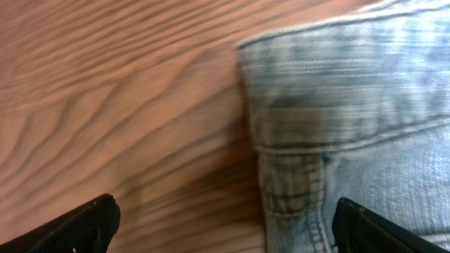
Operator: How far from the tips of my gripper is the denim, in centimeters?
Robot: 7.6 centimetres
